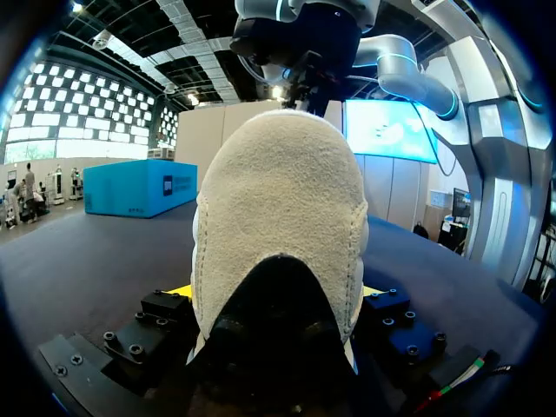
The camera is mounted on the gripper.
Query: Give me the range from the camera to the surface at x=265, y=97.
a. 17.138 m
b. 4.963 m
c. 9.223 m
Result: b
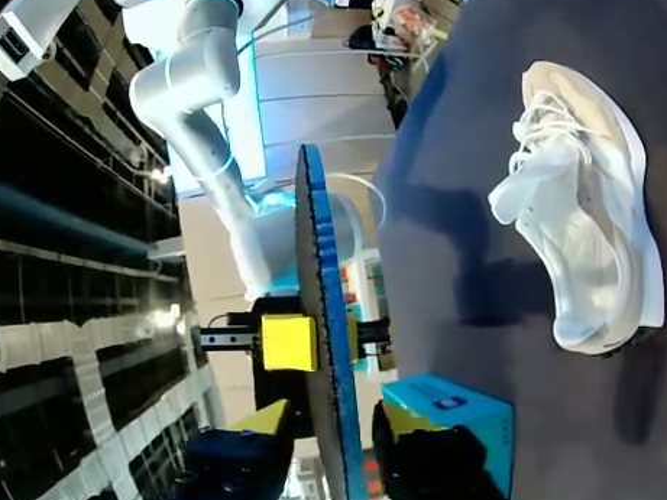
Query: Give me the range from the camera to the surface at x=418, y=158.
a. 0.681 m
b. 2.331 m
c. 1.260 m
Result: a
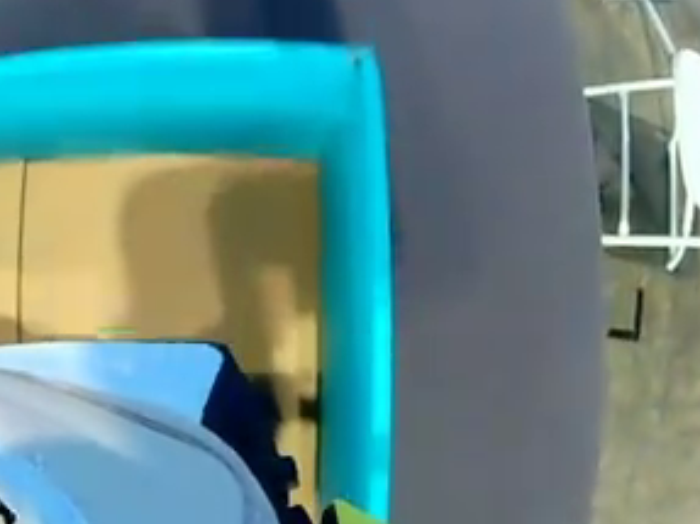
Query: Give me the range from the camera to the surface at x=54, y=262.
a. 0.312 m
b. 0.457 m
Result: a
